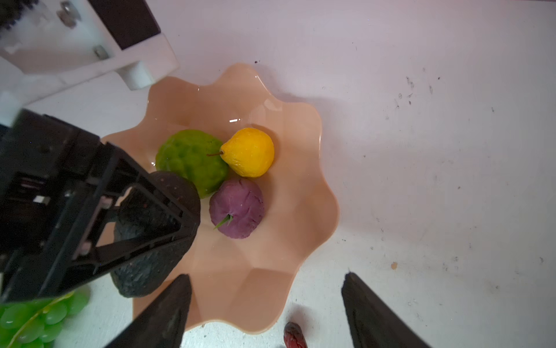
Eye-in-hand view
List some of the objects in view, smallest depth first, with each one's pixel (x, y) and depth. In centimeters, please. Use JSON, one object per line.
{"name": "purple round fruit", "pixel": [237, 208], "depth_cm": 18.2}
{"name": "pink scalloped bowl", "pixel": [245, 284], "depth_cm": 18.6}
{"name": "green fruit", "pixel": [184, 154], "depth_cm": 18.8}
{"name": "yellow pear", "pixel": [250, 152], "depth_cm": 19.3}
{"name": "green fruit", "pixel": [50, 333], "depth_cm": 20.1}
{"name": "green fruit", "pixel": [56, 312], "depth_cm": 20.2}
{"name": "green fruit", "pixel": [75, 304], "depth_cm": 21.8}

